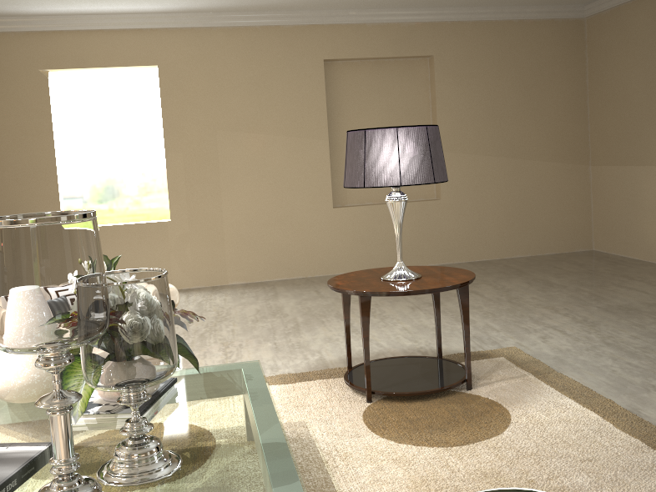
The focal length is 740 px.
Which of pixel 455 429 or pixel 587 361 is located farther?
pixel 587 361

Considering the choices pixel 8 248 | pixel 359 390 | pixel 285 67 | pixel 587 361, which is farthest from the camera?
pixel 285 67

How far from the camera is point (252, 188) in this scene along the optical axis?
21.5ft

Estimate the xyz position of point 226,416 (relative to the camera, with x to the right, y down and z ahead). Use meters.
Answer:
(-0.87, 1.47, 6.44)

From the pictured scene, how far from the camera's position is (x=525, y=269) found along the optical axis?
635 centimetres

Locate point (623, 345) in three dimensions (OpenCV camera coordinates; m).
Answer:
(1.55, 0.52, 3.85)

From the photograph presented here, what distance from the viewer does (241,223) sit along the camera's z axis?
6.56 metres

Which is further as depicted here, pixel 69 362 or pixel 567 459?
pixel 567 459

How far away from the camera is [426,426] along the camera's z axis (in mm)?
2895

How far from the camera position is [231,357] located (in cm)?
415

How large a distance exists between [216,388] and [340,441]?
12.5 feet

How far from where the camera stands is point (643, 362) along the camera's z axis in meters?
3.55

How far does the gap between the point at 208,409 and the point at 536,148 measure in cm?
388

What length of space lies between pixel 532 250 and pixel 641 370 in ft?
12.3

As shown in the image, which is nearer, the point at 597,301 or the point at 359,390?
the point at 359,390

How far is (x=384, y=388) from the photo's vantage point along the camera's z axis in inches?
128

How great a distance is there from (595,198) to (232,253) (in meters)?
3.51

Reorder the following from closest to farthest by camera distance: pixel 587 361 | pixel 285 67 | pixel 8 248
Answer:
1. pixel 8 248
2. pixel 587 361
3. pixel 285 67

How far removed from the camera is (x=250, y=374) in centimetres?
627

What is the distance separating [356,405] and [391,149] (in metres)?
1.10

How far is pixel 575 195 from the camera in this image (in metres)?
7.12

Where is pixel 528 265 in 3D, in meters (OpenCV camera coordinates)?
(1.79, 0.17, 6.56)

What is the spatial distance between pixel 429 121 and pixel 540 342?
3.37 metres
